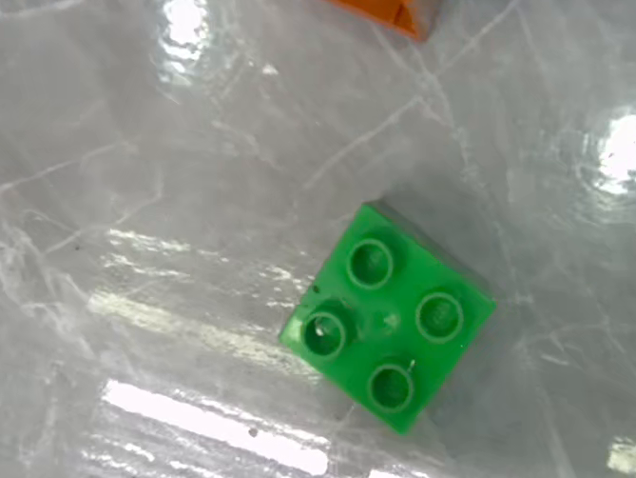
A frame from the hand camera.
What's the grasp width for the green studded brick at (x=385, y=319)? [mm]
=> 32 millimetres
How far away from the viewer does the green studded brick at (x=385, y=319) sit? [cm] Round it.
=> 13 centimetres
